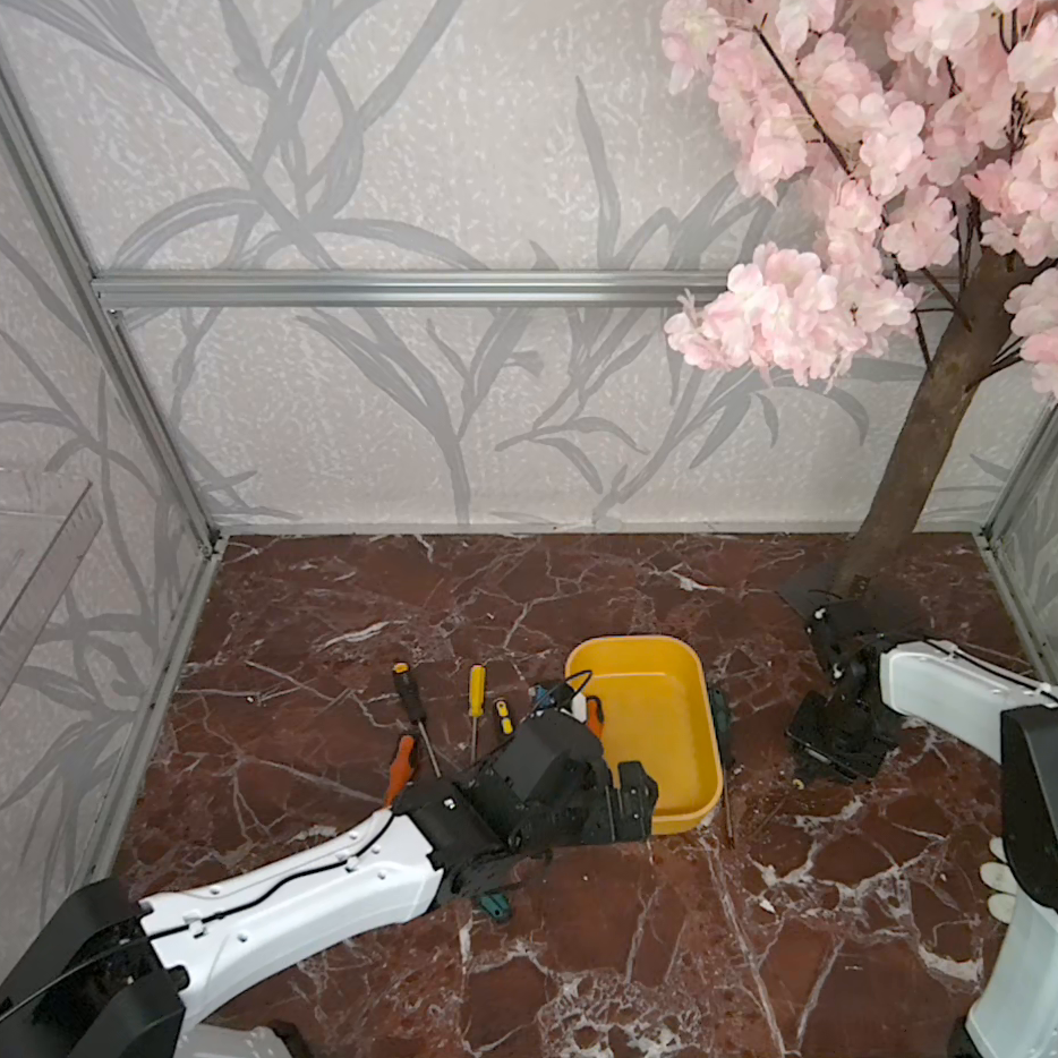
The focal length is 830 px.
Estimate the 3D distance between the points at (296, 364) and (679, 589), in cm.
58.6
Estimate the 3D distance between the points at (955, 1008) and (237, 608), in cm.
97.3
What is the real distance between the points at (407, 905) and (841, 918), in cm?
52.4
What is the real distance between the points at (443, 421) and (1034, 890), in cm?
86.8
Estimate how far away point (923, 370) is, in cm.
88.0
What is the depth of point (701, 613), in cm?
113.5
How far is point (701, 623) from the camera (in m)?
1.129
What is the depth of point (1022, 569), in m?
1.230
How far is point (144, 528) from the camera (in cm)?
112.3
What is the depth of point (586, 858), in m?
0.918
